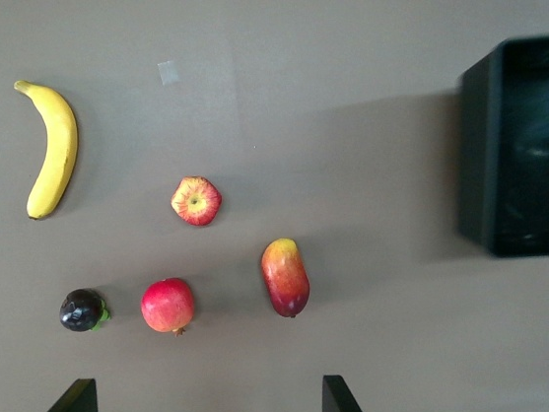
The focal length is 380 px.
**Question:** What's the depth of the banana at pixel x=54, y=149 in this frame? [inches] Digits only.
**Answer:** 20.7

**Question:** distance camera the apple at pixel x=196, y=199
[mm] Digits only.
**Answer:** 519

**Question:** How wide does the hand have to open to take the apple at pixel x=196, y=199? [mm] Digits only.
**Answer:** 63

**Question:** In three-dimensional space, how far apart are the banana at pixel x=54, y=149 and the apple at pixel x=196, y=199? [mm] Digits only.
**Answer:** 210

